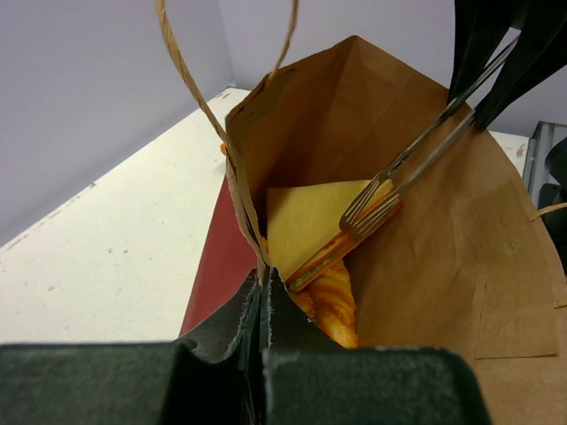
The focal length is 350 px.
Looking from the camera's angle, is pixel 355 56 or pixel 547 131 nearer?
pixel 355 56

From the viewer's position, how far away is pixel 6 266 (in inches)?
20.64

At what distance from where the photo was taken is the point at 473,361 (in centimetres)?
21.9

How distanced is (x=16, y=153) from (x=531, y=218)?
0.71 meters

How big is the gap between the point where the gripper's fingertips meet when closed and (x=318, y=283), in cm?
22.6

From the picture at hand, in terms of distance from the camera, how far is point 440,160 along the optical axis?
320mm

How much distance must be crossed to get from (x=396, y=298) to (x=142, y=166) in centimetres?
56.4

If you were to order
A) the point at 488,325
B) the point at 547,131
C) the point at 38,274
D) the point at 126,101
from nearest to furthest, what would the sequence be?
the point at 488,325 → the point at 38,274 → the point at 547,131 → the point at 126,101

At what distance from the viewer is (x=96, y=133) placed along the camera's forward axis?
0.67 m

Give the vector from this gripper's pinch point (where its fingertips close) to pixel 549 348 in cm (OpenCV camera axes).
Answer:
(15.5, 5.1, 4.5)

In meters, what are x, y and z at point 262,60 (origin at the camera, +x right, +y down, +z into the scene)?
(-0.068, -0.396, 0.881)

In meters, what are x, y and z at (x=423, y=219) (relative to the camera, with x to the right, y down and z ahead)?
(0.133, 0.004, 0.341)

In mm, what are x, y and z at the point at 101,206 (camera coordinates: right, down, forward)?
(-333, -15, 609)

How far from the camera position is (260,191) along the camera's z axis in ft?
1.22

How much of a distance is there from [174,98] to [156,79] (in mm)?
67

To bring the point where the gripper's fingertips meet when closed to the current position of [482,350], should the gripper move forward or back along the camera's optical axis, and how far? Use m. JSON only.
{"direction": "forward", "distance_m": 0.072}

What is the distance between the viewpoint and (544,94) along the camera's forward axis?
0.62m

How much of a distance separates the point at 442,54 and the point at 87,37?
2.143ft

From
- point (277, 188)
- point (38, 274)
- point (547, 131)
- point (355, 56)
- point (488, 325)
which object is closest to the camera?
point (488, 325)

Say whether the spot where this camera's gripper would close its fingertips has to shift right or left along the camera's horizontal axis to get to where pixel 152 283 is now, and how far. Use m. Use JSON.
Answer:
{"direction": "left", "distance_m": 0.180}

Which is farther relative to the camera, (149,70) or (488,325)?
(149,70)

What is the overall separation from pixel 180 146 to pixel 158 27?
0.25m

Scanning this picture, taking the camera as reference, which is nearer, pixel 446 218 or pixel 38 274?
pixel 446 218

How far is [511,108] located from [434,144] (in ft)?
1.55

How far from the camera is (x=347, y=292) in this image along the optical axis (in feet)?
1.16

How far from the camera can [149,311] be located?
442 millimetres

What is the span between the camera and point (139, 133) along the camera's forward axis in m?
0.75
